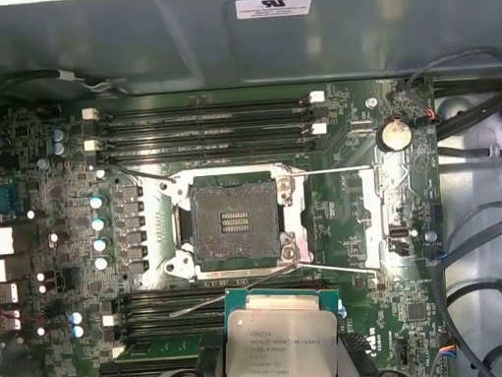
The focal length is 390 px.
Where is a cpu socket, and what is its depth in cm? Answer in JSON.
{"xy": [236, 214], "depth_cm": 26.7}
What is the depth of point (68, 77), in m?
0.224
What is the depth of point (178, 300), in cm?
27.0
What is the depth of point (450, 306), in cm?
28.7
